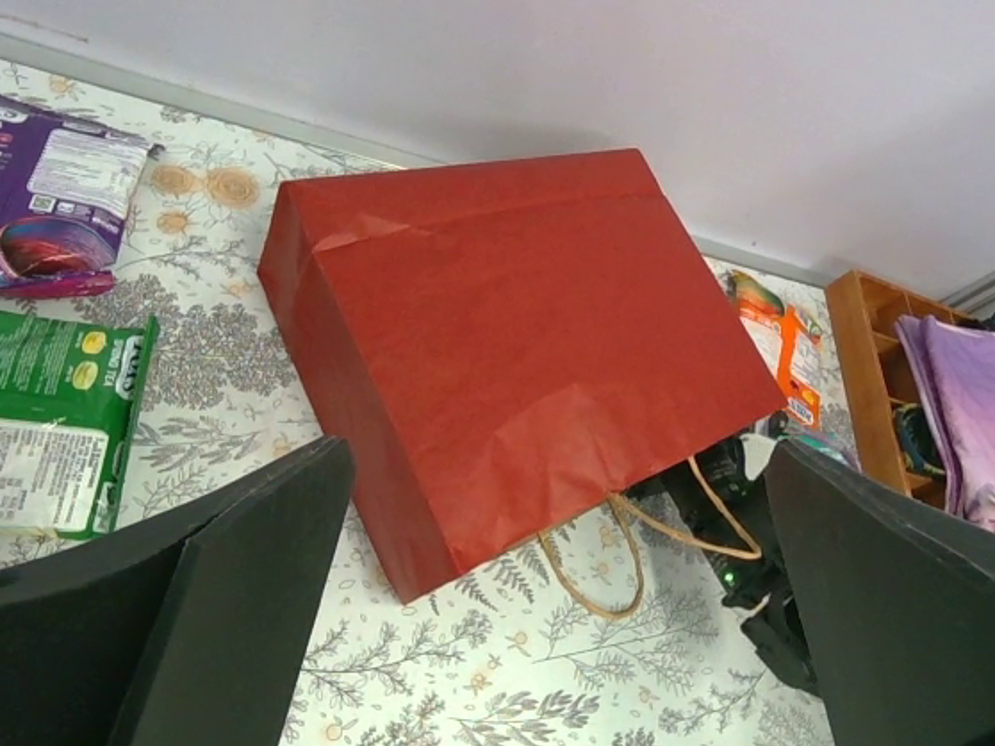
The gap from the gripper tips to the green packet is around 38.9 centimetres.
